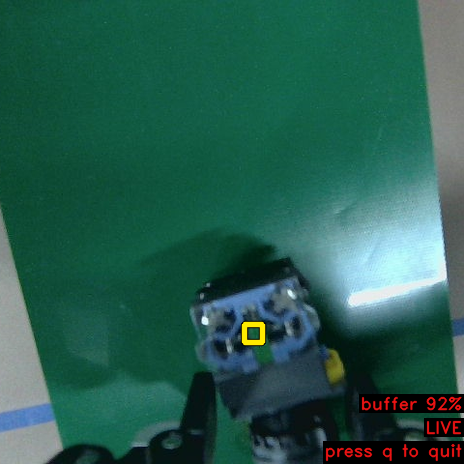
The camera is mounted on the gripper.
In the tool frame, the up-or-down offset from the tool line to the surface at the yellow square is 3.1 cm up.
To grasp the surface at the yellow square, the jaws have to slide left.
